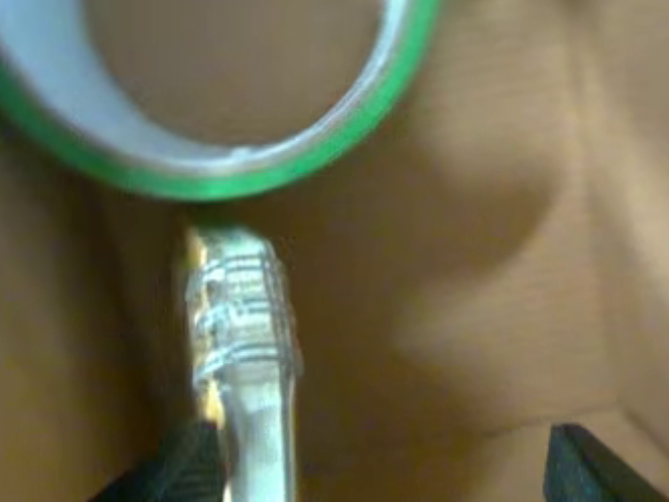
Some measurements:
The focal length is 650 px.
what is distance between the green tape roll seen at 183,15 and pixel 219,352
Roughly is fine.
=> 102 millimetres
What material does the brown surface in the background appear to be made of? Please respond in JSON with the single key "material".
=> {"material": "cardboard"}
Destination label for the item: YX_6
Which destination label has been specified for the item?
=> The specified destination label is YX_6.
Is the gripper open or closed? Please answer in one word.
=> Open
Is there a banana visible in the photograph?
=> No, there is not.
